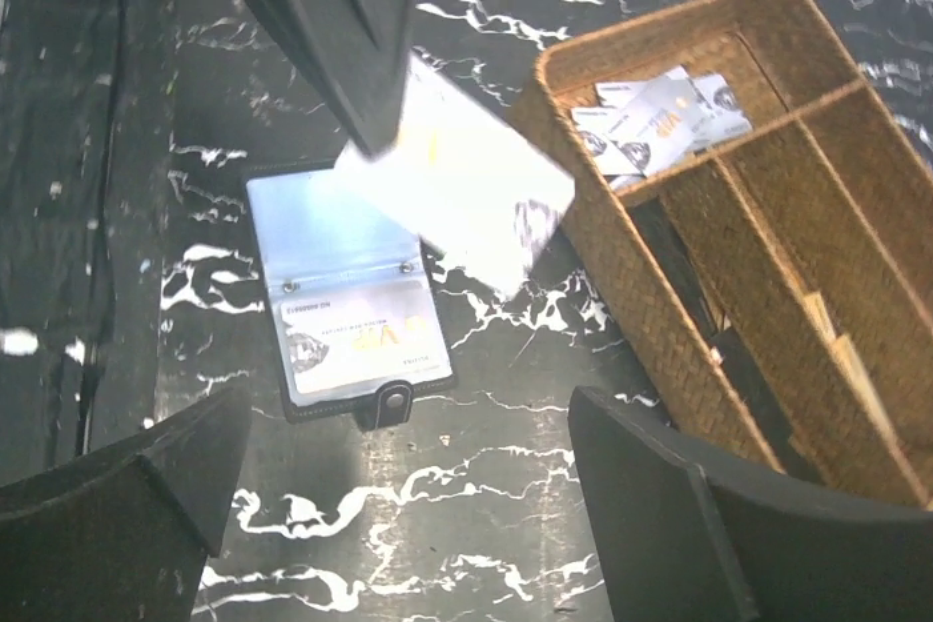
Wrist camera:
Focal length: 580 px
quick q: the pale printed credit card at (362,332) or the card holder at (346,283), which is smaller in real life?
The pale printed credit card.
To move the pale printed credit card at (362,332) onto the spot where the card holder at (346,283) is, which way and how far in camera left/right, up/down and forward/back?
Left: 1.0 centimeters, up: 2.9 centimeters, forward: 0.6 centimeters.
